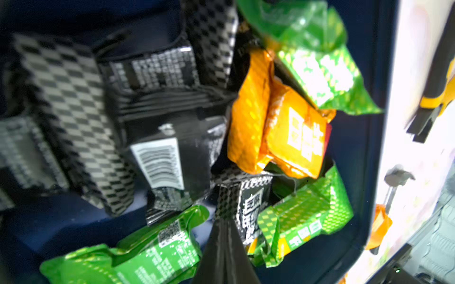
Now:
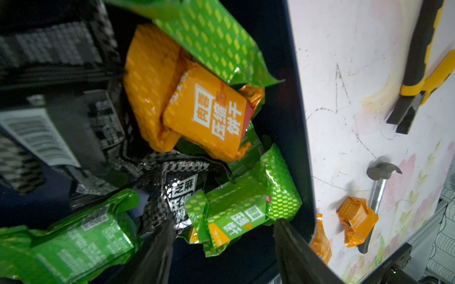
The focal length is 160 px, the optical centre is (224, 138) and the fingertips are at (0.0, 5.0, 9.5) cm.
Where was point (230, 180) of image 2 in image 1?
[291, 194]
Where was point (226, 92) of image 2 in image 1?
[311, 114]
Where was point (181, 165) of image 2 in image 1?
[252, 181]
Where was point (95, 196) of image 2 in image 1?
[169, 212]
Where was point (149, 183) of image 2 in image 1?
[210, 195]
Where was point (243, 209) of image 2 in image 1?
[309, 223]
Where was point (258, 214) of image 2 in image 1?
[318, 227]
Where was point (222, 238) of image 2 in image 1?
[285, 250]
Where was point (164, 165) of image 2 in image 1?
[241, 183]
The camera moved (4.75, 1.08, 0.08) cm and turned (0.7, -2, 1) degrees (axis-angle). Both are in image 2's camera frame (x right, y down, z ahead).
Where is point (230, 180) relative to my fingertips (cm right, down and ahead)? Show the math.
Match in image 1: (291, 194)
Lens distortion: small
Corrected for the turn = (291, 194) rotated by (-0.7, 2, -1) degrees = (299, 196)
Disparity in x = 299 - 230 = 69 px
Pixels from centre = 299 - 224 = 75 px
Depth = (focal length · move right - pixels from centre · move ahead) / disparity = (160 · 4.75 - 75 · 0.08) / 69 = (760 - 6) / 69 = 754 / 69 = 10.9 cm
Right of the camera ≈ 0.4 cm
Down from the camera ≈ 2.7 cm
From the fingertips = (right, down, depth) - fingertips = (0.4, 2.7, 10.9) - (0.0, 5.0, 9.5) = (0.4, -2.3, 1.4) cm
Would closing now pinch that exact spot? no
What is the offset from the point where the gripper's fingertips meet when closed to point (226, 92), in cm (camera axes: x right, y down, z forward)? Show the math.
Match in image 1: (311, 114)
Lens distortion: small
Corrected for the turn = (311, 114) rotated by (-0.7, 2, -1) degrees = (318, 114)
Disparity in x = 318 - 226 = 92 px
Pixels from centre = 318 - 224 = 94 px
Depth = (focal length · move right - pixels from centre · move ahead) / disparity = (160 · 4.75 - 94 · 0.08) / 92 = (760 - 7.52) / 92 = 752.48 / 92 = 8.2 cm
Right of the camera = (x - centre x) · depth / focal length = (226 - 224) · 8.2 / 160 = 0.1 cm
Down from the camera = (y - centre y) · depth / focal length = (92 - 138) · 8.2 / 160 = -2.4 cm
From the fingertips = (right, down, depth) - fingertips = (0.1, -2.4, 8.2) - (0.0, 5.0, 9.5) = (0.1, -7.4, -1.3) cm
Would closing now pinch that exact spot? no
